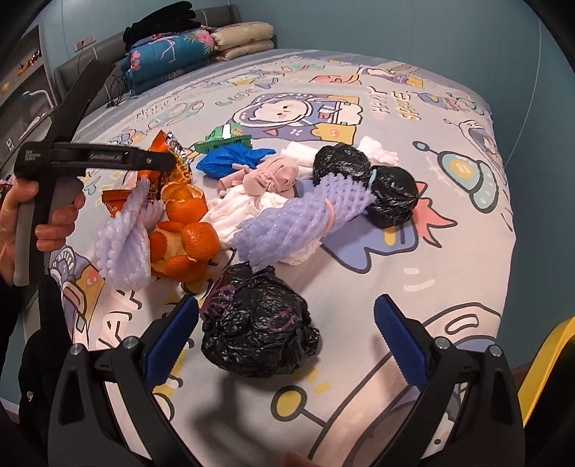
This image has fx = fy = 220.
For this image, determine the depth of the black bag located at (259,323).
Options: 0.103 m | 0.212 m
0.103 m
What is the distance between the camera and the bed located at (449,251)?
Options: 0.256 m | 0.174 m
0.174 m
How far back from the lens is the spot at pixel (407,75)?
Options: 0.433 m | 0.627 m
0.627 m
